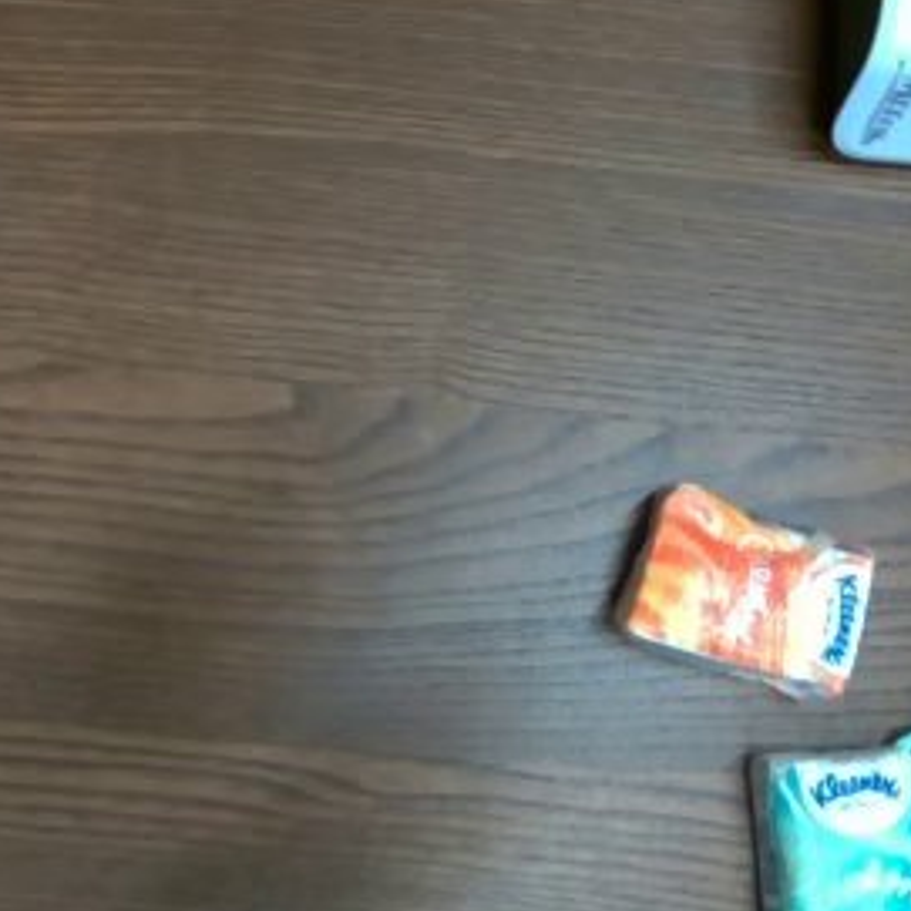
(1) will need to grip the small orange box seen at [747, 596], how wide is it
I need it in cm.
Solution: 5 centimetres
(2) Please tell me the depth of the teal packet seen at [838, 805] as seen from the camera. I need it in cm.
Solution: 35 centimetres
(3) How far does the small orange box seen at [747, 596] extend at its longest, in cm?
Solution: 7 centimetres
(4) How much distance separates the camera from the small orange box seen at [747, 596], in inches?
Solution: 14 inches
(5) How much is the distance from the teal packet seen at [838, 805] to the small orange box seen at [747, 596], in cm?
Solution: 7 centimetres
